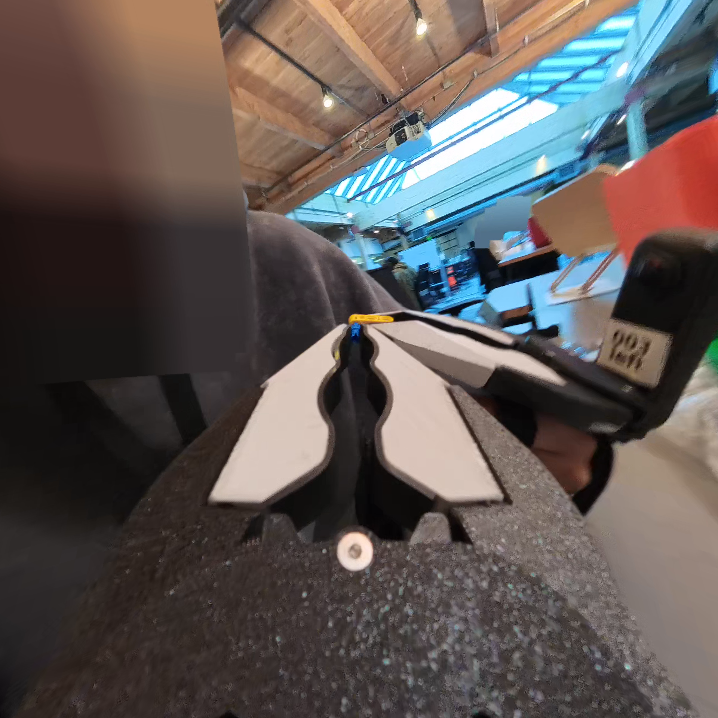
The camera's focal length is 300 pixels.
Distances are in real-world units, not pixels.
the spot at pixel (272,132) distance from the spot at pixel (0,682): 5.55 m
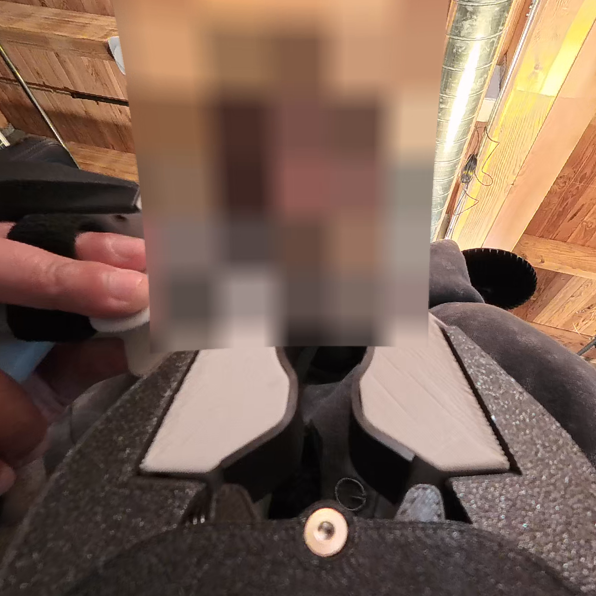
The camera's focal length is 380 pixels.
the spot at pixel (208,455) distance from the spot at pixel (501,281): 1.65 m
